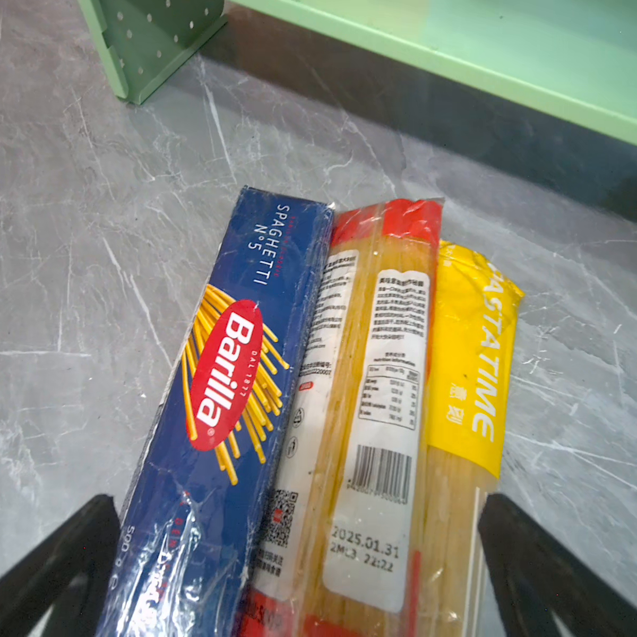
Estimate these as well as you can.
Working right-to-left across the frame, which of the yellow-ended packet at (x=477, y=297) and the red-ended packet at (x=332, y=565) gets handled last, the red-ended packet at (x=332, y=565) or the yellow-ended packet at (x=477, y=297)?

The red-ended packet

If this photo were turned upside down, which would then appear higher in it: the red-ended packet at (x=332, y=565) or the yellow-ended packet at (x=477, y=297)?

The red-ended packet

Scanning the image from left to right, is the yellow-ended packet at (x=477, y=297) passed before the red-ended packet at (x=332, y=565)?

No

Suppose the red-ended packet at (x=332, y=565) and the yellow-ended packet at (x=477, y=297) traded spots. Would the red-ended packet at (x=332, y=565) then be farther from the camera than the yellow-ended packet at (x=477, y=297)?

Yes

